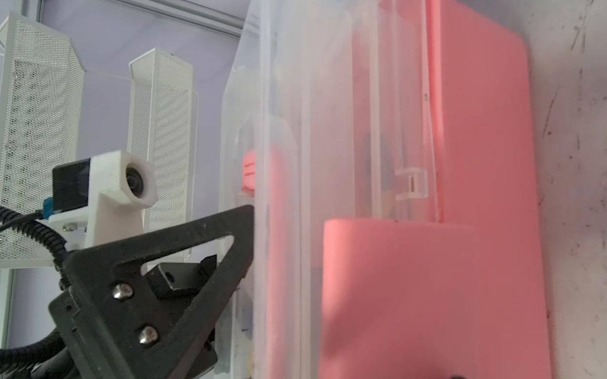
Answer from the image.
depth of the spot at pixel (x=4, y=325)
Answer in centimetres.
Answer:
Somewhere near 58.2 cm.
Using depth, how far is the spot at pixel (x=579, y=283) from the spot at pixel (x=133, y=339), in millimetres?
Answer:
roughly 193 mm
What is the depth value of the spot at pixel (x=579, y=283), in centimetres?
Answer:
It's roughly 12.5 cm from the lens.
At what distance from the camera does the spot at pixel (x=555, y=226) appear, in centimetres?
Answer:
Somewhere near 13.7 cm.
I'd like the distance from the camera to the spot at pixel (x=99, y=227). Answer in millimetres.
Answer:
I'd estimate 207 mm.
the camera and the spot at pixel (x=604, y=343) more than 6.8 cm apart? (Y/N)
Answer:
Y
